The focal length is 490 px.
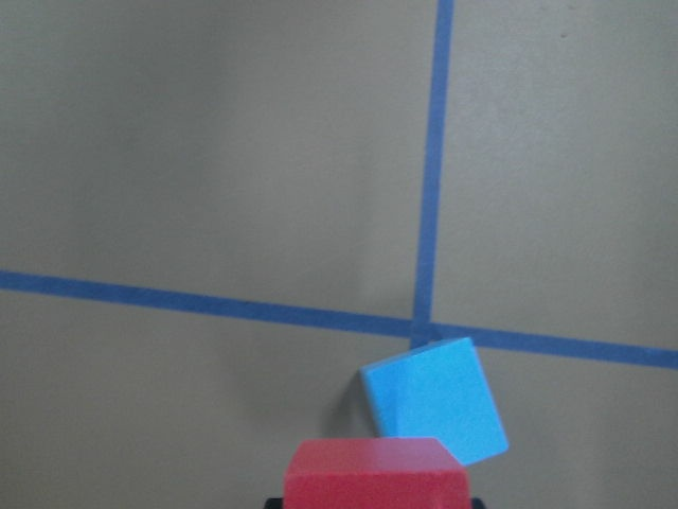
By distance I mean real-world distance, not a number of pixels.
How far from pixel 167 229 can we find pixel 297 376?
10.8 cm

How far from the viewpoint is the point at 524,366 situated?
0.261 meters

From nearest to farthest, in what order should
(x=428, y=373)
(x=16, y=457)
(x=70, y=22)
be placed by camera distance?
(x=428, y=373) → (x=16, y=457) → (x=70, y=22)

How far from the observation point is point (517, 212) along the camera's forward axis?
27.7cm

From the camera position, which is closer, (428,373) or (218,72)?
(428,373)

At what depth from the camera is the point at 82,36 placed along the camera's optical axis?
0.294 metres

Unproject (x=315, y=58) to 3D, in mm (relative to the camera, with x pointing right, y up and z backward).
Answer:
(-14, 118, -293)

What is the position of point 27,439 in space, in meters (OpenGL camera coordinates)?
(-0.161, -0.094, -0.252)

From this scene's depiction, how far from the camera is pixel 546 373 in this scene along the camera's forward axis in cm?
26.0

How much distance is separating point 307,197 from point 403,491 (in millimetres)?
176

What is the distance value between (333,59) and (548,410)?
0.230 meters

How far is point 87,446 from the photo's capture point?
25.1 cm

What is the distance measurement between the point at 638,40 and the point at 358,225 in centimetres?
20.6

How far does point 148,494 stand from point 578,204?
0.277m

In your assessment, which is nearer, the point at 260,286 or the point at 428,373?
the point at 428,373

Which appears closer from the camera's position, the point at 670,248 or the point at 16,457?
the point at 16,457

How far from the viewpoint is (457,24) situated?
0.298 m

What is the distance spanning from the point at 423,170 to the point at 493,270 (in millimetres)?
69

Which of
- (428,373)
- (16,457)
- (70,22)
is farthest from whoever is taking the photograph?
(70,22)

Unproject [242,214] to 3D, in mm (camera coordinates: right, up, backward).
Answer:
(-54, 23, -275)

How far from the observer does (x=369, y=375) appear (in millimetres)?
227

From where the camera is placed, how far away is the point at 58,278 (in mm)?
266

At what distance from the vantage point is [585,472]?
25.0 cm
